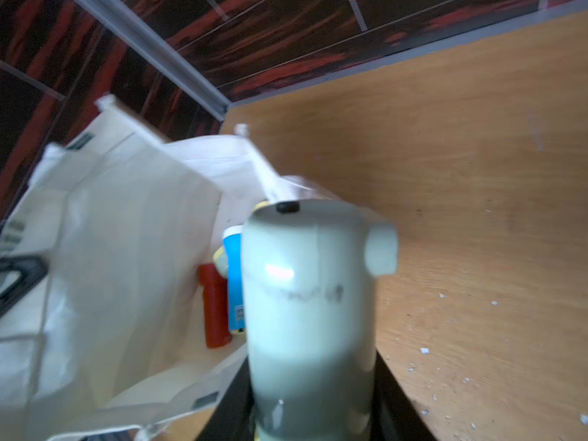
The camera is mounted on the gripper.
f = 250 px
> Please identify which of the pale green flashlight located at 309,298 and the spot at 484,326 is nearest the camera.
the pale green flashlight located at 309,298
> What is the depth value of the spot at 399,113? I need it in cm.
35.9 cm
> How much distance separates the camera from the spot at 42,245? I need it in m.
0.213 m
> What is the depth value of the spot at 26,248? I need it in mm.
205 mm
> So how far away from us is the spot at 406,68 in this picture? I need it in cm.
37.7 cm
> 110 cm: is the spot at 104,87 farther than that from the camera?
no
